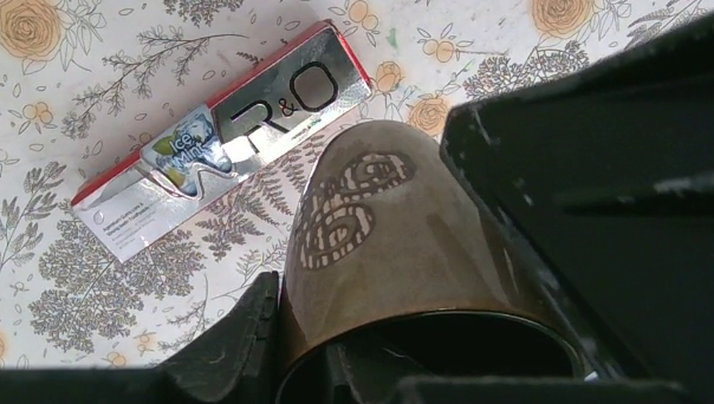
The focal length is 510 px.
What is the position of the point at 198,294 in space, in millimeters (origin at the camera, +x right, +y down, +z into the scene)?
(-118, 69, 366)

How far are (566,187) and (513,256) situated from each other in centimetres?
2.4

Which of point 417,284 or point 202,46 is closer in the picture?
point 417,284

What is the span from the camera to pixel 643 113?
3.26 inches

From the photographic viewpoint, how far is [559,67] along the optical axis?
1.146 feet

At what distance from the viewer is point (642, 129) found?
3.23 inches

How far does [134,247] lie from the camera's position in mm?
300

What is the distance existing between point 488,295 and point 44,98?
0.312 meters

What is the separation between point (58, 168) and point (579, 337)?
334 millimetres

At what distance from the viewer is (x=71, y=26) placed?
0.289 m

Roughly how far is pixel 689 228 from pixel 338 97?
9.11 inches

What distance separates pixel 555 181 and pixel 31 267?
0.366m

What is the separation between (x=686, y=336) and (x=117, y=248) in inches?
11.73

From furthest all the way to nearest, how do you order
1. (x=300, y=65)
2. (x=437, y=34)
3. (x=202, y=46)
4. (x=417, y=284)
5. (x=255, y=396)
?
(x=437, y=34)
(x=202, y=46)
(x=300, y=65)
(x=417, y=284)
(x=255, y=396)

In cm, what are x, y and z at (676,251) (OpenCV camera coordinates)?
(4.3, 0.7, 7.3)

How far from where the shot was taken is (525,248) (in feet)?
0.292

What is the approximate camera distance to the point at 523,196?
0.093 meters

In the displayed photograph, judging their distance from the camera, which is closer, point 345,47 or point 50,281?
point 345,47

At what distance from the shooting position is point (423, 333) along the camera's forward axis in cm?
13.2

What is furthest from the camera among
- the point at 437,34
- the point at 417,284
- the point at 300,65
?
the point at 437,34

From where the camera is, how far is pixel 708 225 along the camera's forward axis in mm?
72

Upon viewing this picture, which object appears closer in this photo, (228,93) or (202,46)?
(228,93)

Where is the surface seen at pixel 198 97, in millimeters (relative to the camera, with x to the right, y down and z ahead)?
(-101, -66, 316)
